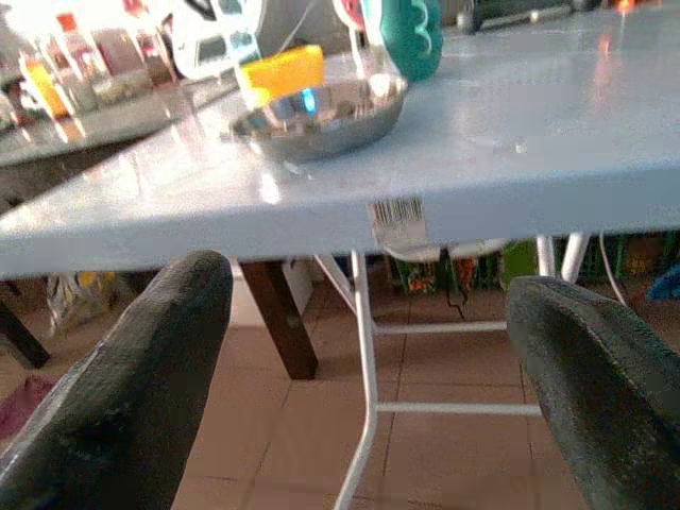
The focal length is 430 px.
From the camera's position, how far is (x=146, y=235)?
32.2cm

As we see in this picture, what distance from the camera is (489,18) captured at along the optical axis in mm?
677

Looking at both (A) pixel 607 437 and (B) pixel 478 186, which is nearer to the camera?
(A) pixel 607 437

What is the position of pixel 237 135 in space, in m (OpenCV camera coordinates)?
(-0.088, -0.096, 0.354)

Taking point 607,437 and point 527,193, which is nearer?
point 607,437

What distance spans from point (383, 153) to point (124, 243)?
8.25 inches

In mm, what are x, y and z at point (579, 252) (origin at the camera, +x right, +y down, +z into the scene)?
(351, 0, 635)

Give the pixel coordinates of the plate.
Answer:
[318, 116]

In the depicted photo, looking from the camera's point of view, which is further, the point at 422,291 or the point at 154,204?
the point at 422,291

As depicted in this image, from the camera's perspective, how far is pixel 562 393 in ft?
0.26

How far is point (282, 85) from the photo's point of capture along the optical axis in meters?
0.47

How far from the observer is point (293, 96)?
0.43 metres

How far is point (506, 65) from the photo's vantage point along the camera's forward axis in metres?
0.46

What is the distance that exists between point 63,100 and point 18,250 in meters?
1.04

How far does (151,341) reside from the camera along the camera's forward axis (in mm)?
65

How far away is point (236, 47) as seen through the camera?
3.286 ft

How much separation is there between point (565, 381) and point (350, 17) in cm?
88.2

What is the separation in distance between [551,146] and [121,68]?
4.374ft
